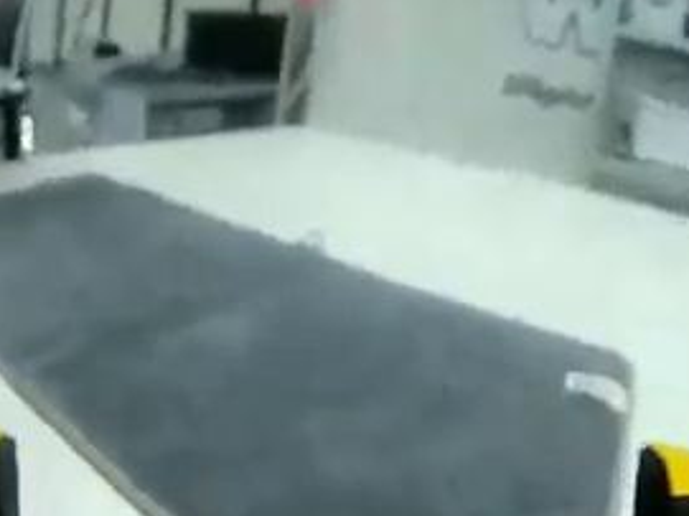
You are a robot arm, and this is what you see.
What's the range from the camera to the spot at (611, 143)?
2285 millimeters
In this picture, how far from the camera is the spot at (364, 425)?
312 millimeters
Is the spot at (102, 214) more distant from the camera than 430 millimeters? Yes or no?
yes
